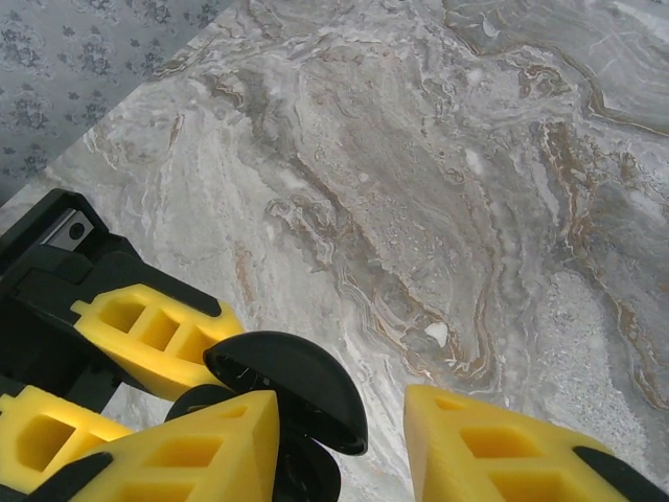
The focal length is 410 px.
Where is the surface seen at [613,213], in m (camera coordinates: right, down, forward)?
(0.252, -0.034, 0.368)

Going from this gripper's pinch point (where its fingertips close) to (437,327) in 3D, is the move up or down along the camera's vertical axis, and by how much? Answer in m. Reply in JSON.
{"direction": "down", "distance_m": 0.033}

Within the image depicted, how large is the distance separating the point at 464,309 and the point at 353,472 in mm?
169

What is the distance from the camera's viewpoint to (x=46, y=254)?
0.121 metres

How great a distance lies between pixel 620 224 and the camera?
36.3 centimetres

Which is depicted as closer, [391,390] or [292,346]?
[292,346]

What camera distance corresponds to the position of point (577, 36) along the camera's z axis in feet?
1.458

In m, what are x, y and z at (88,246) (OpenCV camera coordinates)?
(-0.089, -0.002, 0.146)

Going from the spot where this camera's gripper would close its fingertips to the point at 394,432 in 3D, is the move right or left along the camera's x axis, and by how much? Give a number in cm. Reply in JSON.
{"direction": "right", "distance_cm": 4.9}

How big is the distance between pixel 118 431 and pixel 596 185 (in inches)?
16.66

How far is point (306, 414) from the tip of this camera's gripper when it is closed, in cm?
1.2

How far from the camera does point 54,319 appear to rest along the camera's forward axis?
11.3 centimetres

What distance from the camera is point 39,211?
0.134 metres

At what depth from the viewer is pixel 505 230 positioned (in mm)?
385

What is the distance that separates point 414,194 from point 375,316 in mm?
132

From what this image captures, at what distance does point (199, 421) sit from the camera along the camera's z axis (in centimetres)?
7.4

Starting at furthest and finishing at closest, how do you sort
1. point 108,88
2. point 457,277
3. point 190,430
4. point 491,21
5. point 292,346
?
point 108,88 → point 491,21 → point 457,277 → point 292,346 → point 190,430

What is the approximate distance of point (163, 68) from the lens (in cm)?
57.6

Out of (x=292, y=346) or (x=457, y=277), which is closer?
(x=292, y=346)

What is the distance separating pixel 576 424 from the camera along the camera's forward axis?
1.040ft

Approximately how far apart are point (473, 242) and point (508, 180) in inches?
2.94

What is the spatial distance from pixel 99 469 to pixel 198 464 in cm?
1.7

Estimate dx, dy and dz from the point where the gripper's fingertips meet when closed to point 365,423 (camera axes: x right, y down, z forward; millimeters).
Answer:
(6, 6, 4)

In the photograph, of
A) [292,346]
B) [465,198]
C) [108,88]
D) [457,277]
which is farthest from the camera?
[108,88]

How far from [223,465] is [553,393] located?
340mm

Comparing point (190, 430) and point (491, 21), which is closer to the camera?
point (190, 430)

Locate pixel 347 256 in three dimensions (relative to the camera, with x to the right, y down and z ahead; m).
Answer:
(0.012, 0.005, 0.411)
